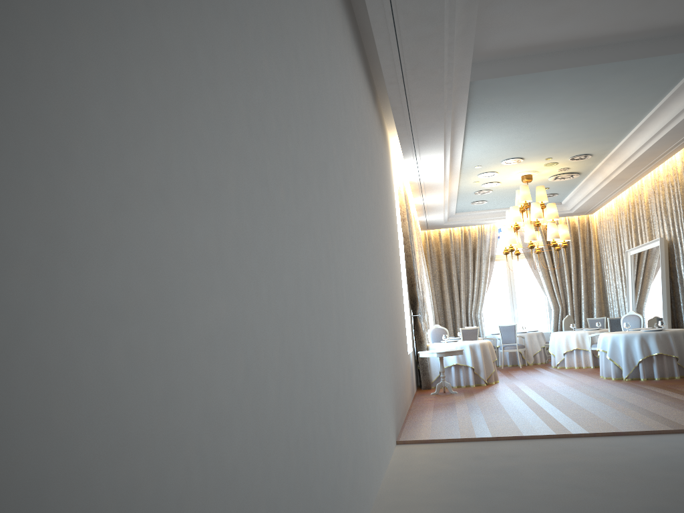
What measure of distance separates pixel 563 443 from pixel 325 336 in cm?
394

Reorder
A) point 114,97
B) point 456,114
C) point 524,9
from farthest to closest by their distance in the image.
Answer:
point 456,114 > point 524,9 > point 114,97

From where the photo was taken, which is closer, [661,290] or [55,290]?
[55,290]

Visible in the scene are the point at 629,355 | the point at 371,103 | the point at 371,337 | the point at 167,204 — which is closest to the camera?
the point at 167,204

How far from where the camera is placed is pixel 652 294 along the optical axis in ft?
40.4

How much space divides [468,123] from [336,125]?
18.1 feet

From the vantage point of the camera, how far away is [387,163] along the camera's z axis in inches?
363

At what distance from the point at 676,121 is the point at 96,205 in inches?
396

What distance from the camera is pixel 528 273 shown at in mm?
23924

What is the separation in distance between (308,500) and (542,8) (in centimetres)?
588

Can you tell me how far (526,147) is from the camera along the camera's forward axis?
10847 millimetres

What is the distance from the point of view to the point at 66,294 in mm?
1012

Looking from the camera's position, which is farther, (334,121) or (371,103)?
(371,103)

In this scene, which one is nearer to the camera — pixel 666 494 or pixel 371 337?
pixel 666 494

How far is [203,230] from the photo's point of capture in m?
1.64

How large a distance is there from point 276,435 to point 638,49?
726 cm

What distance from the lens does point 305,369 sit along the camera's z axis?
2.67m

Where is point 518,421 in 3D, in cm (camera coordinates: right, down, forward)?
(215, 201, 725)

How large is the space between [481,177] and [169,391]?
12062 millimetres

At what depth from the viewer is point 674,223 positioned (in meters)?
11.7

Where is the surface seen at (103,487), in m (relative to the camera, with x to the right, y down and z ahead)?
(-0.43, 0.42, 1.07)

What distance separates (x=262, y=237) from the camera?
2.19 metres

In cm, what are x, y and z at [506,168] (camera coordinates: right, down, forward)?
(341, -182, 1225)
